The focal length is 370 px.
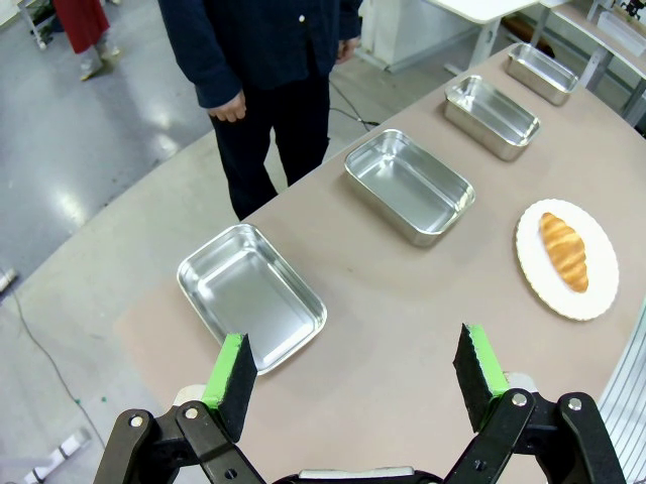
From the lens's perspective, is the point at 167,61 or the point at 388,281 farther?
the point at 167,61

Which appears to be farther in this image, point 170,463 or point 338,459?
point 338,459

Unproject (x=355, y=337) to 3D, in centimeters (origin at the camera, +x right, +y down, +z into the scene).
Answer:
(4.3, 11.8, 47.0)

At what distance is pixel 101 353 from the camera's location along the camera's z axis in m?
1.31

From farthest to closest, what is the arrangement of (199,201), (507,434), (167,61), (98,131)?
(167,61), (98,131), (199,201), (507,434)

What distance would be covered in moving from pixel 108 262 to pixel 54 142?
3.800 feet

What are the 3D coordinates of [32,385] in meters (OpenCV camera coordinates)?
(-1.332, 0.636, 1.212)

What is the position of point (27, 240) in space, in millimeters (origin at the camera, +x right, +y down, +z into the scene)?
(-1634, -38, 1560)

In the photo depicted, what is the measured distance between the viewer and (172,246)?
5.109 feet

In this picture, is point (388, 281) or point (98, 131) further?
point (98, 131)

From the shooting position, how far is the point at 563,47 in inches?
102.26

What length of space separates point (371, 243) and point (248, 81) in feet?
1.58

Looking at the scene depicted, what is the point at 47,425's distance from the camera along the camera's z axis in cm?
113.7

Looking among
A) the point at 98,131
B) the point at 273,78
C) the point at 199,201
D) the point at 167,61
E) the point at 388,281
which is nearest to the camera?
the point at 388,281

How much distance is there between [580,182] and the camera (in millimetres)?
604

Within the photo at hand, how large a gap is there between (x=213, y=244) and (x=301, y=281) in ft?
0.42

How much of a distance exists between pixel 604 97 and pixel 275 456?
3.33m

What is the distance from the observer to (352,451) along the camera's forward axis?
1.316ft

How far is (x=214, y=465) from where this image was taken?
75 mm

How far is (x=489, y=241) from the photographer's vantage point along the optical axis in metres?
0.54

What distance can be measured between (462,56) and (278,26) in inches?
85.35

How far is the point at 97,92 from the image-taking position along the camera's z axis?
2112 millimetres

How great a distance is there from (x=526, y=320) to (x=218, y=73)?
718 mm
